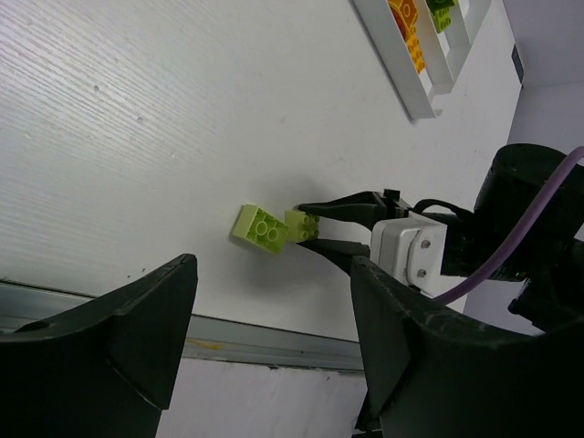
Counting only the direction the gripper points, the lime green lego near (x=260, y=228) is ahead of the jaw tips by 12.5 cm.
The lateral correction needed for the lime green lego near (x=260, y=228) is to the left.
